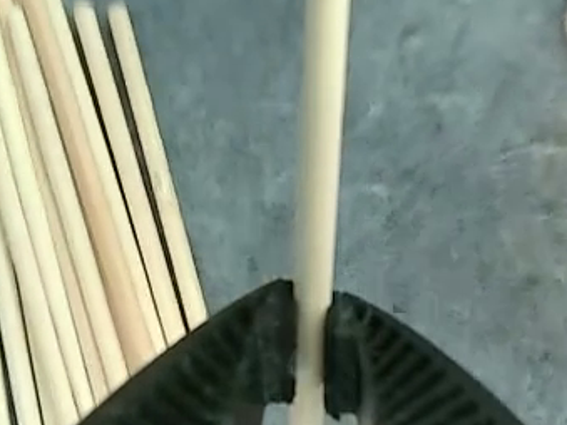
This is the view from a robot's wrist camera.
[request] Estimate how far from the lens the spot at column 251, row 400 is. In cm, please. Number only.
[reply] 10.7
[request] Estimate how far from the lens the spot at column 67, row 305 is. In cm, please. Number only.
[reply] 20.8
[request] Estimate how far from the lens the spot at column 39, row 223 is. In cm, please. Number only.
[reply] 20.8
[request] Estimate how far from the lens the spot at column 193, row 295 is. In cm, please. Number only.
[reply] 21.0
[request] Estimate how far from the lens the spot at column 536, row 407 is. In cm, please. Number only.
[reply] 20.9
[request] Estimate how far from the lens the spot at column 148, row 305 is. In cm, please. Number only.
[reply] 20.8
